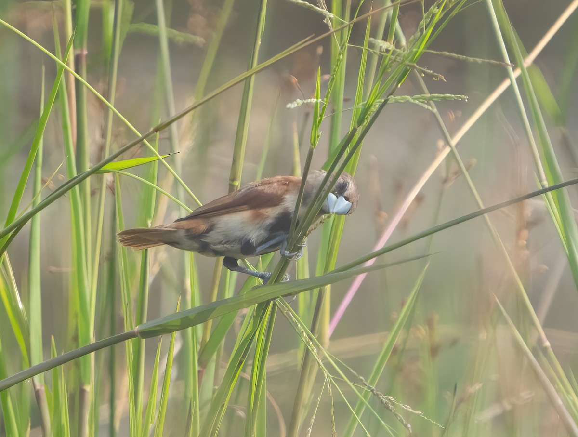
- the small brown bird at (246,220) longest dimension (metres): 0.112
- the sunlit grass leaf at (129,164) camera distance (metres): 0.324
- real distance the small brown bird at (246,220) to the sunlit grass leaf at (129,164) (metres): 0.064
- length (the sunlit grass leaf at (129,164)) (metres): 0.036
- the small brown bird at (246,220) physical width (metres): 0.044
